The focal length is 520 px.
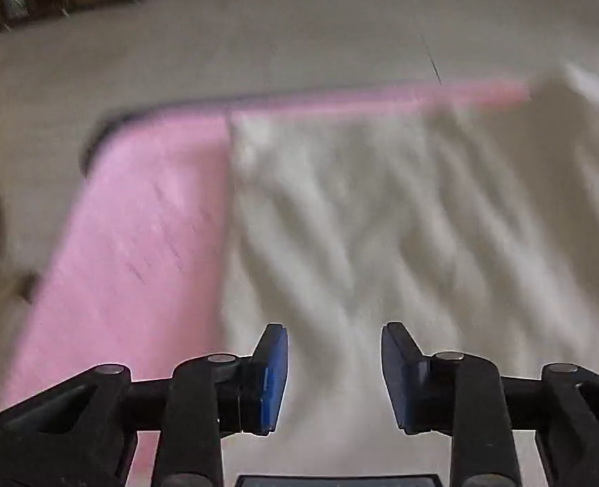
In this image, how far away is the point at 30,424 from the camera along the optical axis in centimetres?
7.8

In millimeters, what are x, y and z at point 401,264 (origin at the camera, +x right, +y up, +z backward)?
(67, -14, -336)

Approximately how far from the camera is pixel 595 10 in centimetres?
159.5

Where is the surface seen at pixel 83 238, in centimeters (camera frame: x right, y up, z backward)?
(-17.3, 0.2, -39.0)

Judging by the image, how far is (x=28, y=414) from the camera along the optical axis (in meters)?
0.08

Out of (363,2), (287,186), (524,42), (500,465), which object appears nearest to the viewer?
(500,465)

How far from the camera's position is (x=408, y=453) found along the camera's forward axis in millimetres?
246

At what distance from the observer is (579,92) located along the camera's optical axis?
0.40m

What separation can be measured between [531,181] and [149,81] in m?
1.29

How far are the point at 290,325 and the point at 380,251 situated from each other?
82 mm

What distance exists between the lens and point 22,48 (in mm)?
1808

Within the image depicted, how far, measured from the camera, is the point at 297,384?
28.3 cm

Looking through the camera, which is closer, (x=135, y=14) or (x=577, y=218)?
(x=577, y=218)

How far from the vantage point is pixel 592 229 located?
0.34 m

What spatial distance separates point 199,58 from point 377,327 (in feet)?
4.51

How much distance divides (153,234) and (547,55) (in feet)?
4.57

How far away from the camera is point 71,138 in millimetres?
1260

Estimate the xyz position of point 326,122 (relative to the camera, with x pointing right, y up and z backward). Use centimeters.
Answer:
(2.4, 10.7, -45.2)

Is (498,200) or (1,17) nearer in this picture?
(498,200)

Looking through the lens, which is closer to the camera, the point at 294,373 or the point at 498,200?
the point at 294,373

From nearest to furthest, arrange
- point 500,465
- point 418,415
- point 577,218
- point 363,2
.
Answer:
point 500,465 < point 418,415 < point 577,218 < point 363,2

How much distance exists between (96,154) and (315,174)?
8.86 inches

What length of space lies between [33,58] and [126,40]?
409 mm
